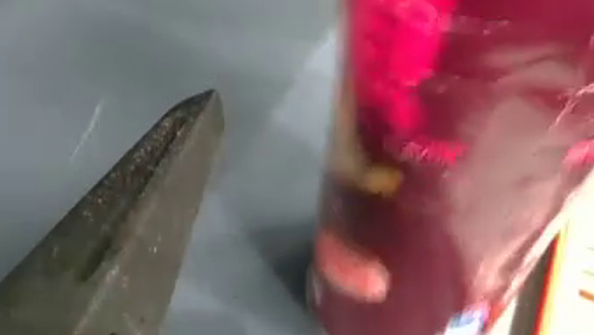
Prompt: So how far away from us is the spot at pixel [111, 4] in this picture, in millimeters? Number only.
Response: 261

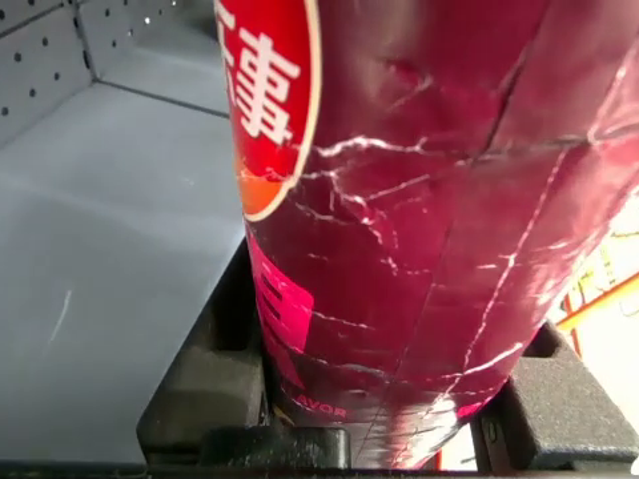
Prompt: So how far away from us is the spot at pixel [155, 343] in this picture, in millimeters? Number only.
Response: 184

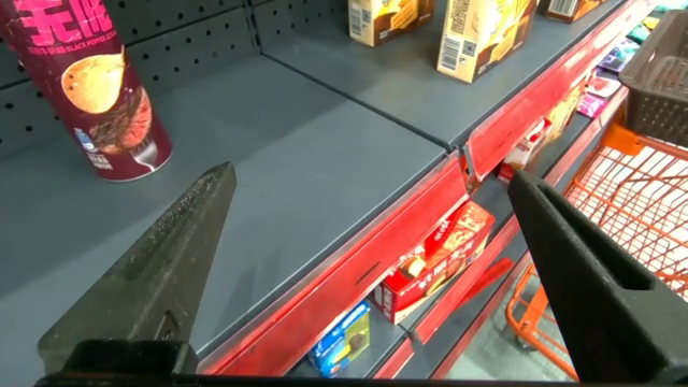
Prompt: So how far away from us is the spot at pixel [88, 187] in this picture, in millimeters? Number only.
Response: 282

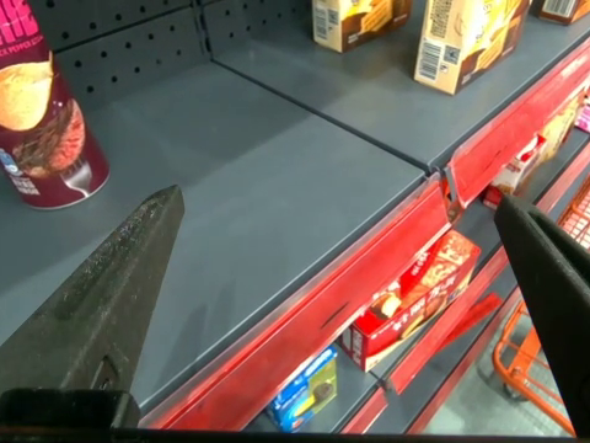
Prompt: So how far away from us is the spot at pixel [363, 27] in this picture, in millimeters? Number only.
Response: 416

